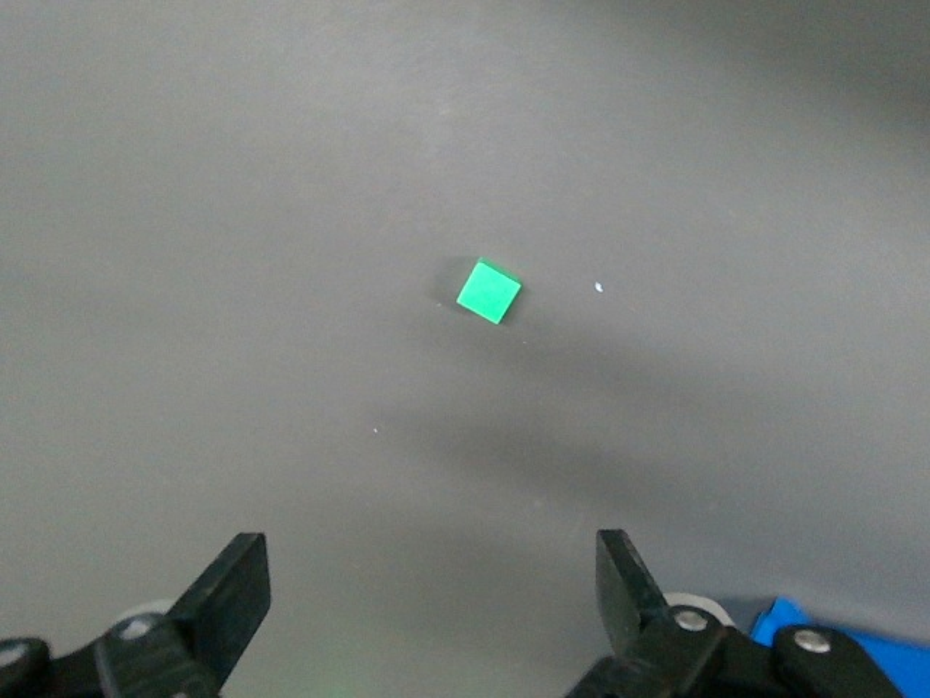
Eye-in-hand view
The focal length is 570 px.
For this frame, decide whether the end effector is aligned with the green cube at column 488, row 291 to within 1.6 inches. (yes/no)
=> No.
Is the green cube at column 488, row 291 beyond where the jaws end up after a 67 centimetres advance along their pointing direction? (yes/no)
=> No.
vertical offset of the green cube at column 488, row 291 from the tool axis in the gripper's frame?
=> Up: 3.4 inches.
